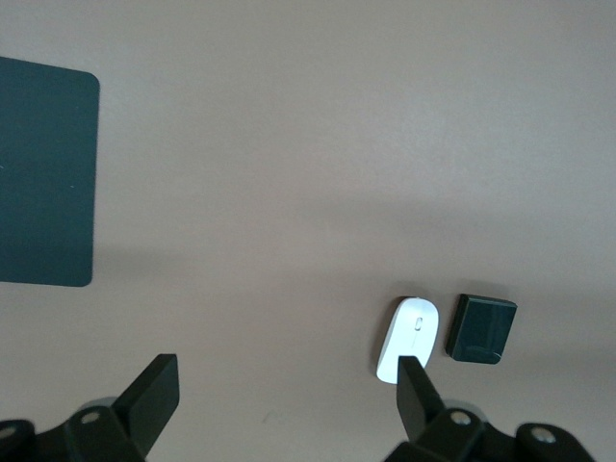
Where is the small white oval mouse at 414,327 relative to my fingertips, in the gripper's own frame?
12.9 centimetres right, 6.7 centimetres down, 25.9 centimetres forward
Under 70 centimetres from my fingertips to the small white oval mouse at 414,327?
yes
